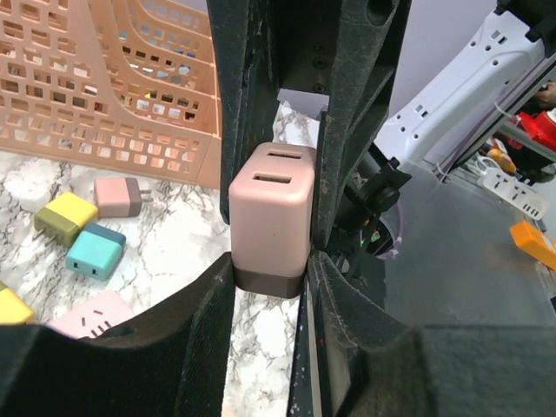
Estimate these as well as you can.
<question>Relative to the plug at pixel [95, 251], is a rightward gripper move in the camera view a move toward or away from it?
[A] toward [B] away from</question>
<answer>[B]</answer>
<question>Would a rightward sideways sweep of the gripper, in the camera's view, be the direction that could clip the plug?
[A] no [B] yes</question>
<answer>[A]</answer>
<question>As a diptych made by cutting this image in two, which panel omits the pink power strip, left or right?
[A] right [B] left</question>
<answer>[A]</answer>
